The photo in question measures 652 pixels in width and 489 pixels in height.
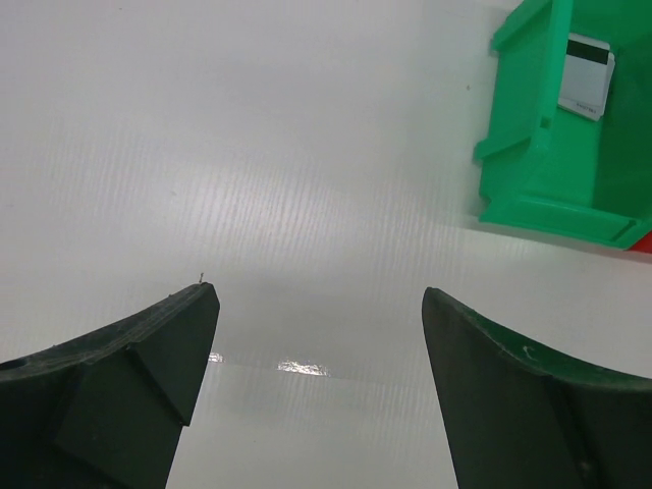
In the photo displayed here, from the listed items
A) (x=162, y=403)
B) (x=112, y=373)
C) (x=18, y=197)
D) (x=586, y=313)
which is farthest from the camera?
(x=586, y=313)

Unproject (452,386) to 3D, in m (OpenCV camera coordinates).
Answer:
(0.034, 0.038, 0.109)

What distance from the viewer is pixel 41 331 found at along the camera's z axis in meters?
0.267

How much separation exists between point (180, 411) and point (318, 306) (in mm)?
185

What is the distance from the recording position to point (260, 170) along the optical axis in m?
0.293

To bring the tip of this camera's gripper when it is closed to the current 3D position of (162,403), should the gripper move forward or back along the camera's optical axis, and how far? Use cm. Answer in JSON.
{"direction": "back", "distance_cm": 4.7}

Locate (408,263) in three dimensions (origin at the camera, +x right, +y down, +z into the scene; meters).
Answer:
(0.060, 0.011, 0.307)

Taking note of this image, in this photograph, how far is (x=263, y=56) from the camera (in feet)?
0.969

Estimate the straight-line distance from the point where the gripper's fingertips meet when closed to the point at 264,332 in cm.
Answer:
15.3

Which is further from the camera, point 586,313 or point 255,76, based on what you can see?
point 586,313

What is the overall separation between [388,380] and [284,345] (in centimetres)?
8.4

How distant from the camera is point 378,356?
0.990 ft

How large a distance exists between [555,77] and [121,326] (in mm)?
272

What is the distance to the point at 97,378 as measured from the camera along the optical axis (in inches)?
2.93

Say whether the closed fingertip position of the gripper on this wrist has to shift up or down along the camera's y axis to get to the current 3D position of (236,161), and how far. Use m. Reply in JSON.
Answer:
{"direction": "up", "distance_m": 0.080}

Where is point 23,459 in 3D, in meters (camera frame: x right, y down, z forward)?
(-0.047, 0.033, 0.061)

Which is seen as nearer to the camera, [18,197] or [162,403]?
[162,403]

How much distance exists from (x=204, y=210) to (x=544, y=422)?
10.30 inches

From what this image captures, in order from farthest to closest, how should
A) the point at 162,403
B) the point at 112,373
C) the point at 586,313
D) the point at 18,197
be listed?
the point at 586,313, the point at 18,197, the point at 162,403, the point at 112,373

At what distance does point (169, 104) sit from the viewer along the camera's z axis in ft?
0.934

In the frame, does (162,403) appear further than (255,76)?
No

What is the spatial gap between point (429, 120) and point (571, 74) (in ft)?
0.413

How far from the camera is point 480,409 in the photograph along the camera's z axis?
89 mm

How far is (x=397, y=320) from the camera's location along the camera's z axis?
30.5cm

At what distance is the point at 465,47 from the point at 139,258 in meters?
0.299

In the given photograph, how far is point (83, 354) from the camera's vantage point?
3.18 inches

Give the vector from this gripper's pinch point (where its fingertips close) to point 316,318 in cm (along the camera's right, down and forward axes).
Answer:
(-0.6, 3.5, 14.6)
